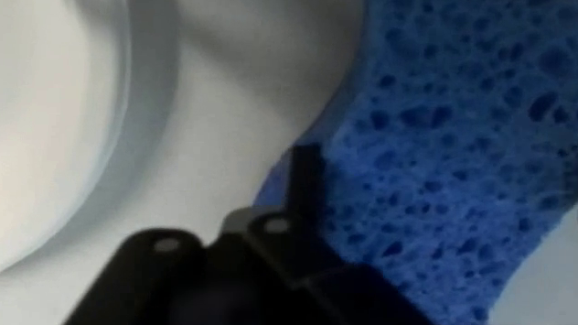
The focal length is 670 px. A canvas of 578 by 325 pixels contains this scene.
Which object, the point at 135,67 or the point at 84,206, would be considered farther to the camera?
the point at 84,206

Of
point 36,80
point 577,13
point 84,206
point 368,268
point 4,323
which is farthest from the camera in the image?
point 4,323

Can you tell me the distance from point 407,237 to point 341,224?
0.054ft

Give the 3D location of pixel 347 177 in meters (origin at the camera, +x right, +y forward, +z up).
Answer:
(0.013, 0.152, -0.003)

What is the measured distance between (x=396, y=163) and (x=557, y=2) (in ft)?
0.16

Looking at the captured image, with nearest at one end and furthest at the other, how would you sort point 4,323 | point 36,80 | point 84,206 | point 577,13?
point 577,13 < point 36,80 < point 84,206 < point 4,323

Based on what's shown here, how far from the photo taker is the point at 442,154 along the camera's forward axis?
150 mm

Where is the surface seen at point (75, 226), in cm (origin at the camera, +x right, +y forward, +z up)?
(-5.7, 18.6, -1.7)

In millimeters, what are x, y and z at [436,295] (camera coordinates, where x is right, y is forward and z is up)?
(37, 167, -33)

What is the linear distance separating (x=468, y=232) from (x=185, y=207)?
0.07 meters

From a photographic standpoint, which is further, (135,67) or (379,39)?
(135,67)

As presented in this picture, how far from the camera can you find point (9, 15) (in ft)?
0.50

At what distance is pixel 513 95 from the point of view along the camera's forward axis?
144 mm

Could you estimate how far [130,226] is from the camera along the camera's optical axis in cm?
18.6

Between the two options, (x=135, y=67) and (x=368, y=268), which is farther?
(x=135, y=67)

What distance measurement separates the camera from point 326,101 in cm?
16.6

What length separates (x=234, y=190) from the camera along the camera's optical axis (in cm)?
18.0

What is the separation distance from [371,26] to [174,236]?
6.0 cm

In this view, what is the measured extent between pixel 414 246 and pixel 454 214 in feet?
0.04

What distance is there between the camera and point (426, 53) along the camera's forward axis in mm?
141

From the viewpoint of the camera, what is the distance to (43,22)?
0.15m

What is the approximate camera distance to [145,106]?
167mm

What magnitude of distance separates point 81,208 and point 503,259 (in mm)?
109
